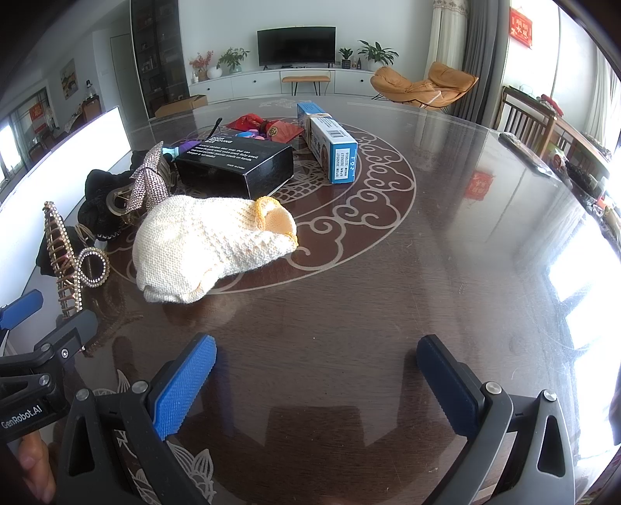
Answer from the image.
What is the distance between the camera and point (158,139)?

Approx. 334 millimetres.

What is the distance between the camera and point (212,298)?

Approx. 132 millimetres.

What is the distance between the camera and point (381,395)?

Approx. 99 millimetres.

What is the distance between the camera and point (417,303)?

Approx. 130 millimetres.

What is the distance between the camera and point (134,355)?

Approx. 105 millimetres.

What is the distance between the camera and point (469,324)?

Approx. 119 millimetres.

